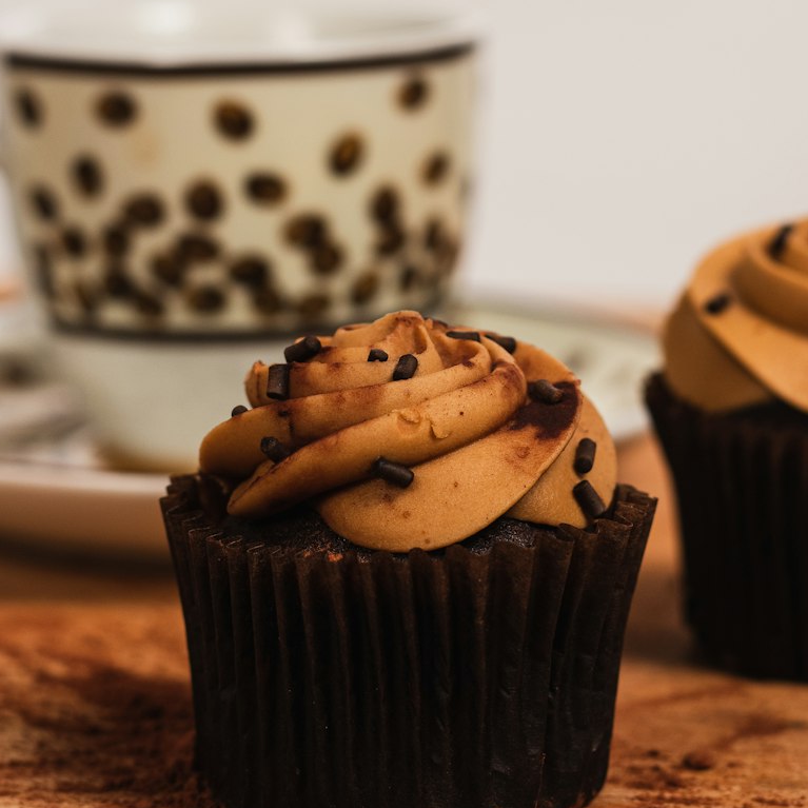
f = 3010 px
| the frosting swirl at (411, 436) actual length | 2.2 in |
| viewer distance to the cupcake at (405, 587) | 16.1 in |
